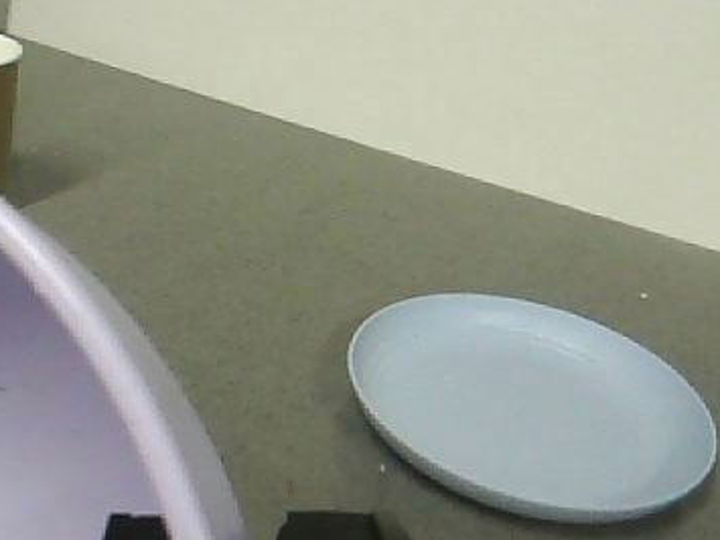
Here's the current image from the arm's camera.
Q1. Point (388,340) — depth?
A1. 26.7 inches

Q2. How far into the scene is point (37,163), counting from the camera?
A2. 35.3 inches

Q3. How far is point (420,70) from where the picture was taken?
A3. 40.3 inches

Q4. Any idea how far point (37,163) is from point (203,53)?
A4. 11.6 inches

